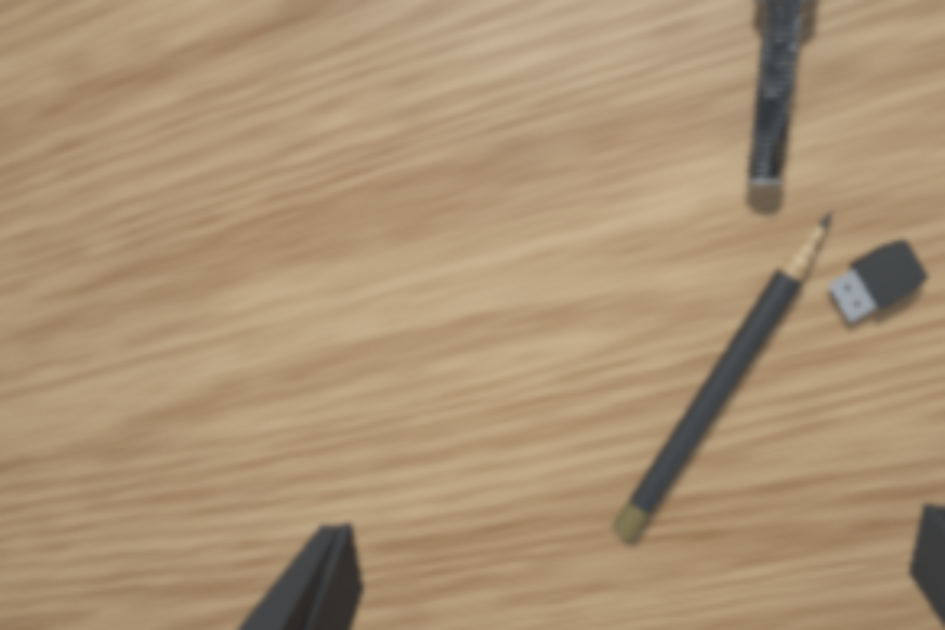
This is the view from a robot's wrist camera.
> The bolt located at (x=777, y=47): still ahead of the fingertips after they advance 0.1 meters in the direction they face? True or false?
true
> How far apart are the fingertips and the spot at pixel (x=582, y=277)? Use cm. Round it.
16 centimeters
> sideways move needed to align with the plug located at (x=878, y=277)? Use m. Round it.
0.09 meters right
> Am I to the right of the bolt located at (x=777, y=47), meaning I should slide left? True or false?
false
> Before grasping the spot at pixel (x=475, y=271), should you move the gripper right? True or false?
false
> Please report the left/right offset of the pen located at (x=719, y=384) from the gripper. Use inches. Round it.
2 inches right
